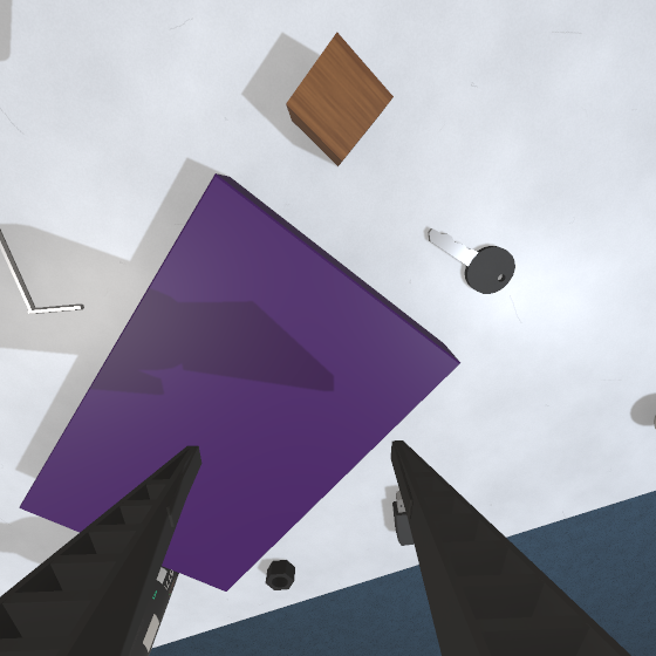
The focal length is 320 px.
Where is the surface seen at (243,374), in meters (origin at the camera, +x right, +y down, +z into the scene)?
(-0.042, 0.023, 0.161)

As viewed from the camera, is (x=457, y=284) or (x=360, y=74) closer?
(x=360, y=74)

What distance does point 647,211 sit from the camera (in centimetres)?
16.1

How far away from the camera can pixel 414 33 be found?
5.19 inches

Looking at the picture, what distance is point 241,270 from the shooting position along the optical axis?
5.56 inches

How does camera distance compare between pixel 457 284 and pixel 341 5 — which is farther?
pixel 457 284

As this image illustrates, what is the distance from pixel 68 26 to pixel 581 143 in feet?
0.730

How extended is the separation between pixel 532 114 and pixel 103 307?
8.94 inches

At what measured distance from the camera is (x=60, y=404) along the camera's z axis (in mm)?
193

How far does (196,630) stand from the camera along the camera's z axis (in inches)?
11.15

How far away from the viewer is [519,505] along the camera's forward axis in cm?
23.6

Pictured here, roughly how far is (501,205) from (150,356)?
18.5cm

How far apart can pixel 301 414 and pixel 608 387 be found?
0.189 meters

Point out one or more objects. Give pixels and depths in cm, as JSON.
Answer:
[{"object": "nut", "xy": [282, 571], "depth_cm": 24.3}, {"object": "box", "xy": [240, 387], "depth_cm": 16.3}, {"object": "block", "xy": [337, 100], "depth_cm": 11.6}, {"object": "plug", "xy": [402, 521], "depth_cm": 22.2}, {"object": "hex key", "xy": [24, 287], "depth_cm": 16.4}]

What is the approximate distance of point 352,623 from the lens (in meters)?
1.681

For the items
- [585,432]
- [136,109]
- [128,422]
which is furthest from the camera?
[585,432]

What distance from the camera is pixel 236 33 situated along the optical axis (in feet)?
0.427

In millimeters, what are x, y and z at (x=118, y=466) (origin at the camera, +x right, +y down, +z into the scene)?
(-116, 77, 180)
